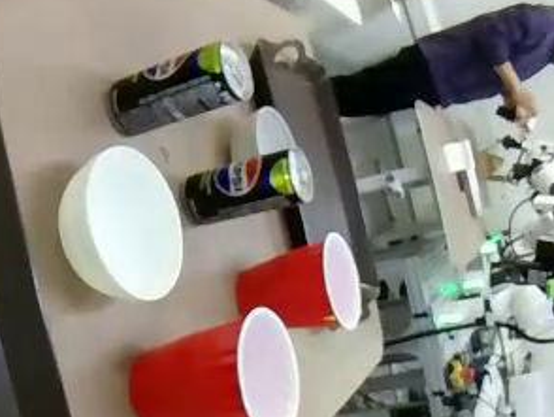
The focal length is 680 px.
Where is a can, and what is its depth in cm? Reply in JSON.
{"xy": [204, 80], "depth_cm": 50.8}
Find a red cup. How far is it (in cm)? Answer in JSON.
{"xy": [228, 378], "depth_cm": 45.1}
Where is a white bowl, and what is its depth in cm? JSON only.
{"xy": [119, 217], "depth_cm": 47.1}
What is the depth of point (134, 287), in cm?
46.6
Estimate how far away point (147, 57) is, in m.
0.630
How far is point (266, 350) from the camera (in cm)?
50.5
